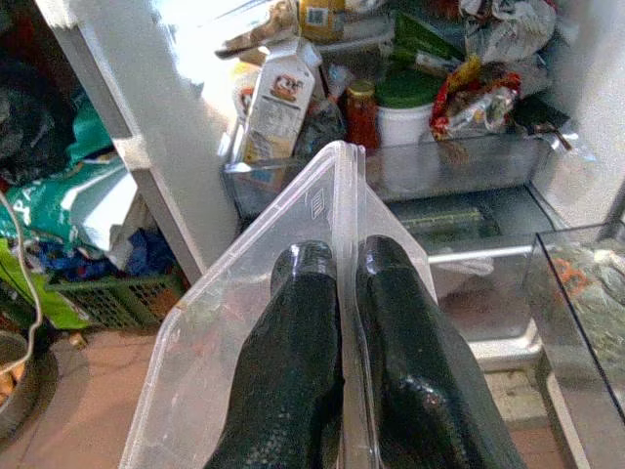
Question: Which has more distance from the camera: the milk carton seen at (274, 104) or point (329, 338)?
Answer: The milk carton seen at (274, 104).

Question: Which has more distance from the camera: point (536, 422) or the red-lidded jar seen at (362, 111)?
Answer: Point (536, 422).

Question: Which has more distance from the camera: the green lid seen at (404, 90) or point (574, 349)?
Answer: The green lid seen at (404, 90).

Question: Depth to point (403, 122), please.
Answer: 54.3cm.

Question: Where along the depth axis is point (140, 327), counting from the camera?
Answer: 97.8cm.

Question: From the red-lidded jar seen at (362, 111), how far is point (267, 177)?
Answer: 16.7cm.

